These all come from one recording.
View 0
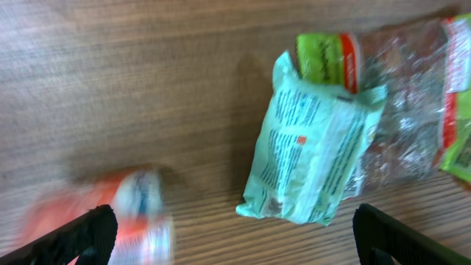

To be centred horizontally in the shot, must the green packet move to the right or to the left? left
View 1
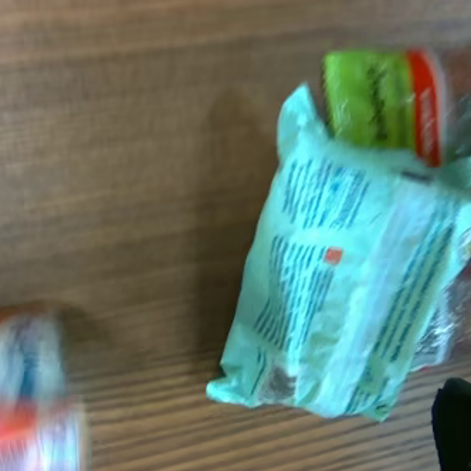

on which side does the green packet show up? right
